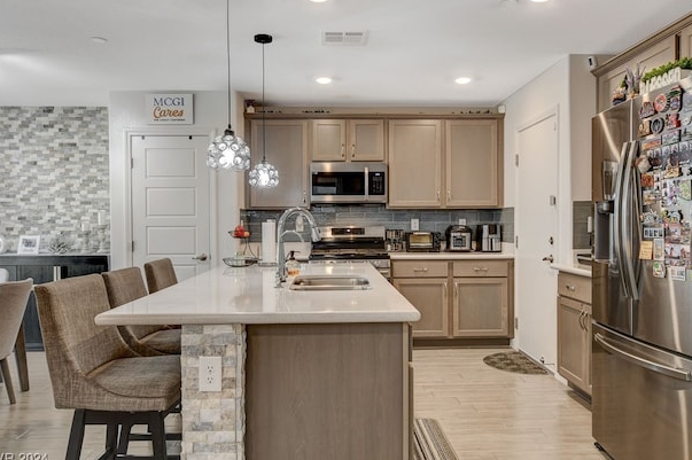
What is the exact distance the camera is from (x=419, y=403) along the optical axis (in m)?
3.40

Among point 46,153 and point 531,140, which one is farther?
point 46,153

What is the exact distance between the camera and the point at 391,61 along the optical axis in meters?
3.87

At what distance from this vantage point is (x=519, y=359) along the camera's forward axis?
14.7ft

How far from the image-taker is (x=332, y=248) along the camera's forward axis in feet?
17.2

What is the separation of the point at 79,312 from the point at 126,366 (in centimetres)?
28

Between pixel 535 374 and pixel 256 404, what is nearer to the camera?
pixel 256 404

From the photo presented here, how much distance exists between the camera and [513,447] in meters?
2.71

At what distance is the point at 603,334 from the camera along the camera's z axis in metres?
2.56

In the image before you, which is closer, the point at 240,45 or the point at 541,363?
the point at 240,45

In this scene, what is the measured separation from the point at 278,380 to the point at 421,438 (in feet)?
4.36

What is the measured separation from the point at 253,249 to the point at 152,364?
11.0 ft

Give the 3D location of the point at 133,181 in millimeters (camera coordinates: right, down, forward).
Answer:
(-2071, -470, 4825)

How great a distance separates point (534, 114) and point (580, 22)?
1.28 metres

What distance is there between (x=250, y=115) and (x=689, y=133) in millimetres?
4012

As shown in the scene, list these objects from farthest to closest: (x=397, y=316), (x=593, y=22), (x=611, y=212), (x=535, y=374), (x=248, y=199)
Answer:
1. (x=248, y=199)
2. (x=535, y=374)
3. (x=593, y=22)
4. (x=611, y=212)
5. (x=397, y=316)

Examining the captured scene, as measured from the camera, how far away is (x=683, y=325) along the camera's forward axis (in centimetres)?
197

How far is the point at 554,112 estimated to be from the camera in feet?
12.9

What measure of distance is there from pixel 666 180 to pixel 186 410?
2118 mm

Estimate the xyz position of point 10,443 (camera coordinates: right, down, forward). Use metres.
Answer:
(-1.89, 1.20, 2.80)

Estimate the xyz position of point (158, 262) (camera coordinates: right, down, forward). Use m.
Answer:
(-1.16, 0.20, 3.06)

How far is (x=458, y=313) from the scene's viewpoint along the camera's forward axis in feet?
16.1

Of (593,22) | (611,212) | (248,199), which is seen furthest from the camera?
(248,199)
